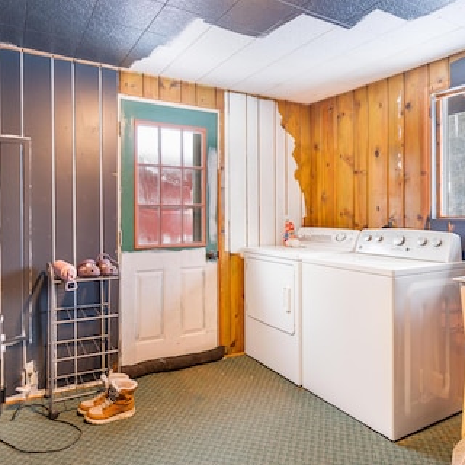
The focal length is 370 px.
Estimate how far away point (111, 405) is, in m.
2.256
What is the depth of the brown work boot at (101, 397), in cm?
231.2
